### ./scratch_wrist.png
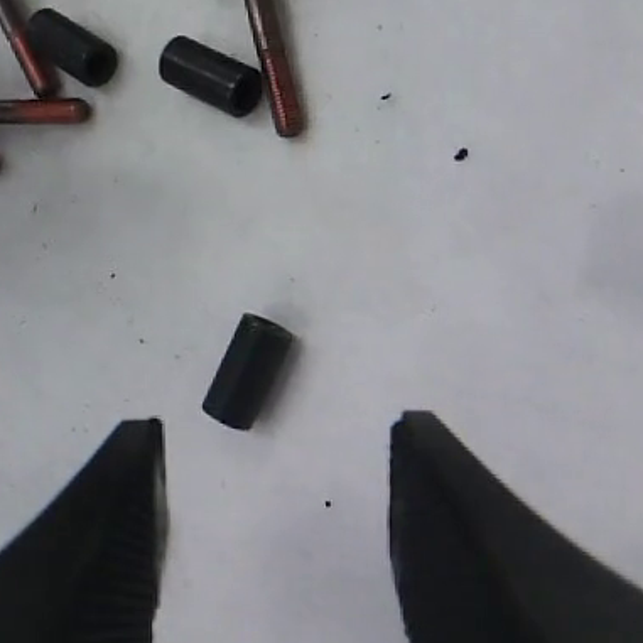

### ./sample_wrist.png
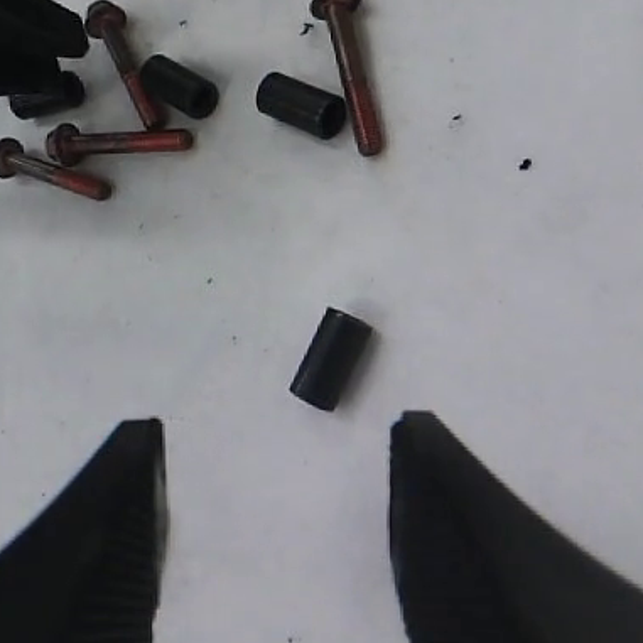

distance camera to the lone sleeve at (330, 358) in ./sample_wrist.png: 29.1 cm
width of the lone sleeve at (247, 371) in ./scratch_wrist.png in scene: 2.1 cm
